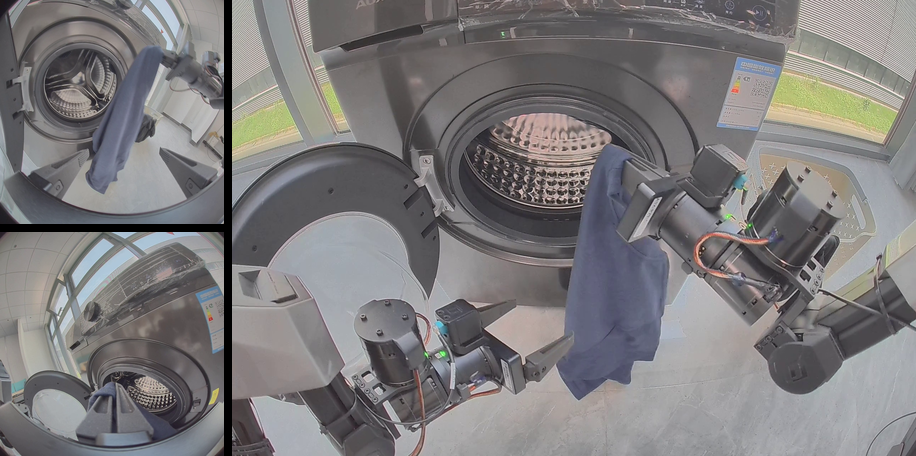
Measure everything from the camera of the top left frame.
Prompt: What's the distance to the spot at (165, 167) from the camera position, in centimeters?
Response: 51.4

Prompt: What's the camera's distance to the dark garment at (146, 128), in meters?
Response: 0.575

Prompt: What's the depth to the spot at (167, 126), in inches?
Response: 56.0

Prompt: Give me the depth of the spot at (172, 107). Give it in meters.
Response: 1.792

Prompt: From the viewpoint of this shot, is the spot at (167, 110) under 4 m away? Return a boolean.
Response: true

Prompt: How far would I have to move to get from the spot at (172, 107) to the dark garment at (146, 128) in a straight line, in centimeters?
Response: 194.4

